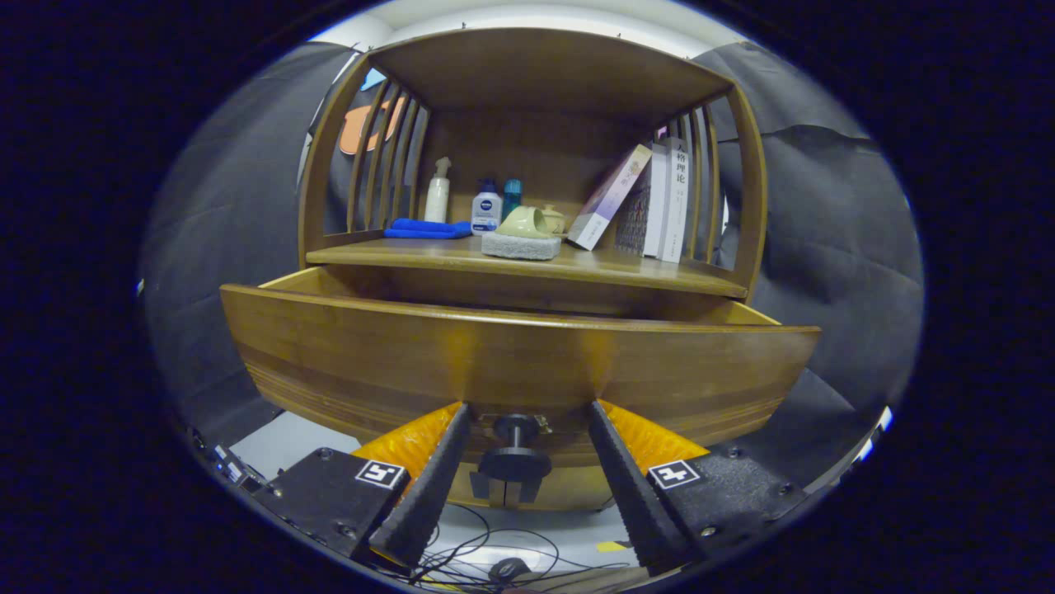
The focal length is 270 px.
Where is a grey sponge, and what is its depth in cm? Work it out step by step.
Position in the image: (525, 248)
Opposite edges: (482, 243), (559, 249)
Apparent span = sqrt((559 - 482)^2 + (249 - 243)^2) = 77 px
Physical span ≈ 7.5 cm
Depth = focal length * physical span / apparent span = 270 * 7.5 / 77 = 26.3 cm
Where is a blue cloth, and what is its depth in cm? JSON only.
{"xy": [408, 229], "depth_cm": 41.9}
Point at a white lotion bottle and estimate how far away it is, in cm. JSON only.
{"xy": [441, 184], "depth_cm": 48.7}
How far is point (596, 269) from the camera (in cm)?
24.7
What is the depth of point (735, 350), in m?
0.136
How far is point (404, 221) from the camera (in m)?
0.424
